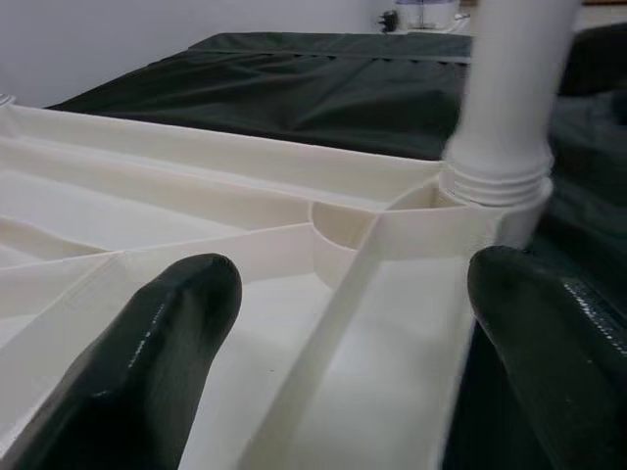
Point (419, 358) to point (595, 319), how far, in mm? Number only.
107
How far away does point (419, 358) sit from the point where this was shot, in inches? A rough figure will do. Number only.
6
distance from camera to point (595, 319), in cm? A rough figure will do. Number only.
6
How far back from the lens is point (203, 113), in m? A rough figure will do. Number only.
0.45
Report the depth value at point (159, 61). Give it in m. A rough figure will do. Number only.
0.65
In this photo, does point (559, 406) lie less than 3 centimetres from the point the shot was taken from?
no
